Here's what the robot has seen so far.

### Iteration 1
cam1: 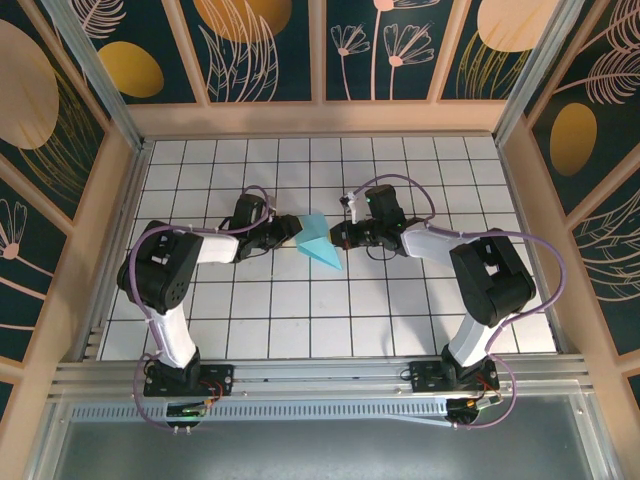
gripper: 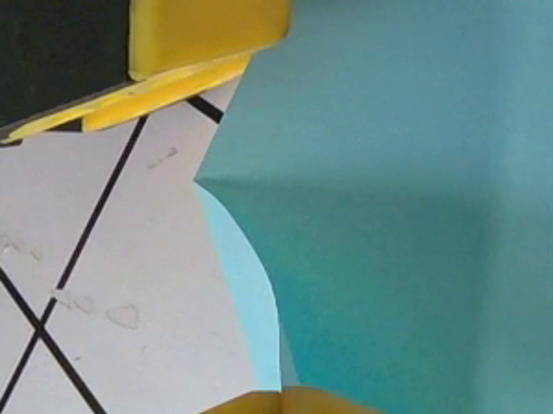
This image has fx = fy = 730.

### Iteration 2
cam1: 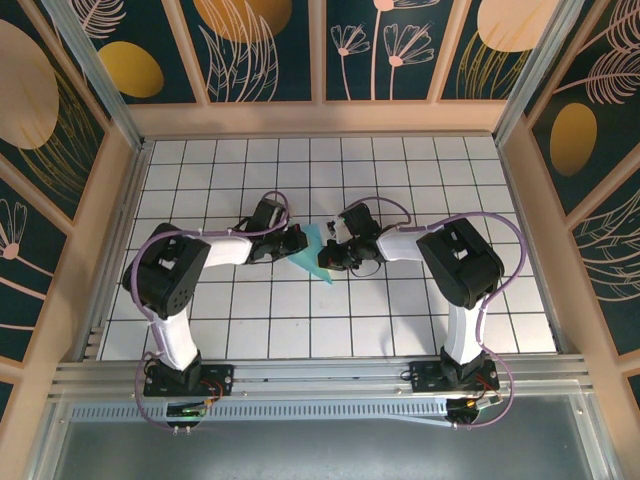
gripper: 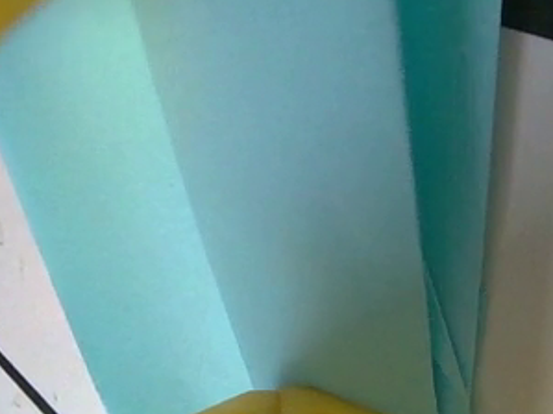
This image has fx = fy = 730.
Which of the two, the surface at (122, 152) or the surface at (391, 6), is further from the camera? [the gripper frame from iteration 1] surface at (122, 152)
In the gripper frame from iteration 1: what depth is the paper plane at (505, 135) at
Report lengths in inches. 6.3
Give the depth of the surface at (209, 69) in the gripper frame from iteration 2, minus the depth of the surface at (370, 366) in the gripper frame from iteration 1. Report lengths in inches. -3.0
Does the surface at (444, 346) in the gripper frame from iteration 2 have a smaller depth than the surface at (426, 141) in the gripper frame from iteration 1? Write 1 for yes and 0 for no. 1
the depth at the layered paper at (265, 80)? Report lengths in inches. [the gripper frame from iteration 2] 3.2
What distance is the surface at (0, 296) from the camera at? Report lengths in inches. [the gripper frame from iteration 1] 11.0
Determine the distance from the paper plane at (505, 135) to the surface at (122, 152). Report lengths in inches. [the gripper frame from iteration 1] 5.3
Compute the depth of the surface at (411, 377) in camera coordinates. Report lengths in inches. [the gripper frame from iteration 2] 3.2
